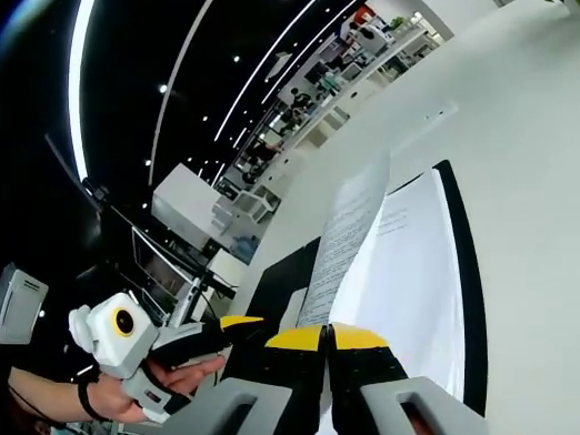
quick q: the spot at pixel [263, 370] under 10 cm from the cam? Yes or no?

Yes.

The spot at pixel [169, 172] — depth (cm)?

459.2 cm.

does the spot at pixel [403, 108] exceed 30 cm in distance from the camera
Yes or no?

Yes.

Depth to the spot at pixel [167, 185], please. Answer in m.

4.391 m.

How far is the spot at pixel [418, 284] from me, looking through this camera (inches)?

6.6 in.

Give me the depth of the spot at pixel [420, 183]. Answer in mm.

250 mm.

